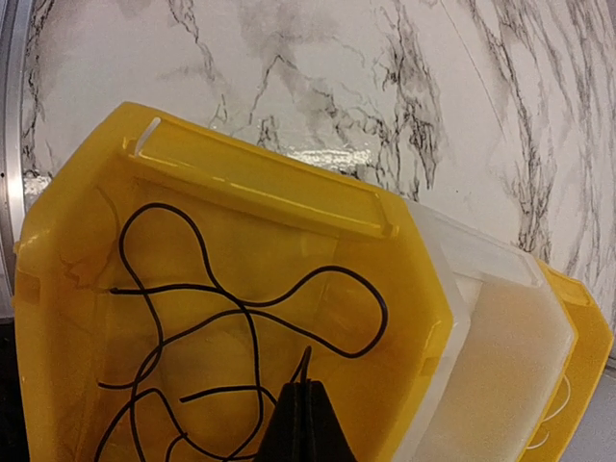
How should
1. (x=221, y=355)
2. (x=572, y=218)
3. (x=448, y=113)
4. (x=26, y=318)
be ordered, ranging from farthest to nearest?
(x=572, y=218)
(x=448, y=113)
(x=221, y=355)
(x=26, y=318)

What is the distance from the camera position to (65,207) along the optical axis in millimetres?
64

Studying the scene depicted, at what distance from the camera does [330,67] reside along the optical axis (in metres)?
0.155

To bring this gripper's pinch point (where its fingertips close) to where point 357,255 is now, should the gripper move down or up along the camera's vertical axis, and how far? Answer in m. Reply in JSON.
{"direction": "up", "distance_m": 0.040}

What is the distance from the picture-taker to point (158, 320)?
13.8 centimetres

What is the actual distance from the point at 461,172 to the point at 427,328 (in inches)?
5.21

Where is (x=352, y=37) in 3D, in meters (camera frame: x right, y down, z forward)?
(0.028, -0.103, 0.157)

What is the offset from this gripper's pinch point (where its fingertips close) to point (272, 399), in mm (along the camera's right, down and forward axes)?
(-16, 41, 69)

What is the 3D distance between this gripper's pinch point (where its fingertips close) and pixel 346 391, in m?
0.035

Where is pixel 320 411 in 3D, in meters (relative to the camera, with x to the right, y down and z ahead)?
(0.005, 0.046, 0.074)

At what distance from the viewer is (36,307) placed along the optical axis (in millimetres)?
58

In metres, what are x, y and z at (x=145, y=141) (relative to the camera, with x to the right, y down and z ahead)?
(-0.049, -0.027, 0.095)

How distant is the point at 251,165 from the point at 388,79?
0.105 meters

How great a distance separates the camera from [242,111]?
0.472 ft

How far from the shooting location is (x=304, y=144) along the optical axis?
0.156 metres

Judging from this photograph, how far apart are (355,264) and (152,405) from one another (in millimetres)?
124

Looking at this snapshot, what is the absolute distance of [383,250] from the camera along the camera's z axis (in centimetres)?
12.4

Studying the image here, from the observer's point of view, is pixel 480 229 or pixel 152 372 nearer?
pixel 152 372

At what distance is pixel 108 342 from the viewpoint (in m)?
0.130

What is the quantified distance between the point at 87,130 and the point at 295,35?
0.109 m

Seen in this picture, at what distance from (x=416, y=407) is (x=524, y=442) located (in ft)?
0.405

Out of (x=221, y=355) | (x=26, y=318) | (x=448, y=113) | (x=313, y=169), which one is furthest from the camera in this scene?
(x=448, y=113)

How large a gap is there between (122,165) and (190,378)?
0.108 m

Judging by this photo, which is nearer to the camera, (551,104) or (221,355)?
(221,355)

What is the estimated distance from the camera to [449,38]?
0.587 feet

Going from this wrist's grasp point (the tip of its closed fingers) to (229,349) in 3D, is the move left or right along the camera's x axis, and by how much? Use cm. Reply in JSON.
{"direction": "left", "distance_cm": 3.5}

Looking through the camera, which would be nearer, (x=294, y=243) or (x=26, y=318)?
(x=26, y=318)
